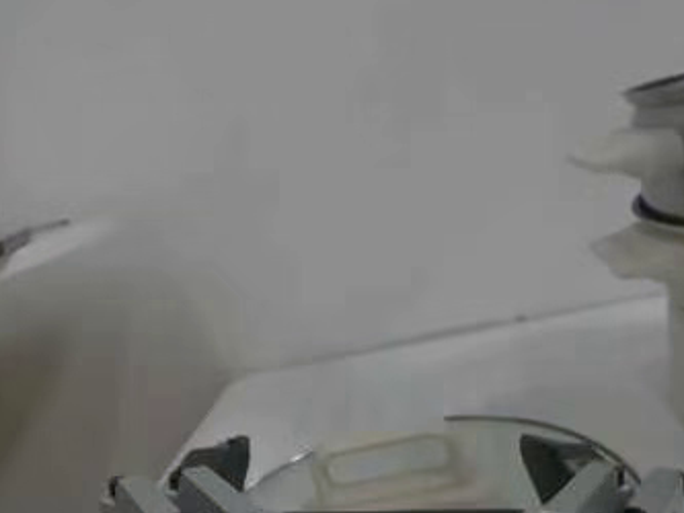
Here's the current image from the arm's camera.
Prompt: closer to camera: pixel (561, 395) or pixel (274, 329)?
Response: pixel (561, 395)

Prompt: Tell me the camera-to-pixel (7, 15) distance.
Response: approximately 75.3 centimetres

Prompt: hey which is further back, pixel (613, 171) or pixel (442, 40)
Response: pixel (442, 40)

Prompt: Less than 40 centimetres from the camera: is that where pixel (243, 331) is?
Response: no

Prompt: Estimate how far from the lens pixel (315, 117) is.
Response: approximately 72.5 centimetres

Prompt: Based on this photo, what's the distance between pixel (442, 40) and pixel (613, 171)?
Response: approximately 37.1 centimetres

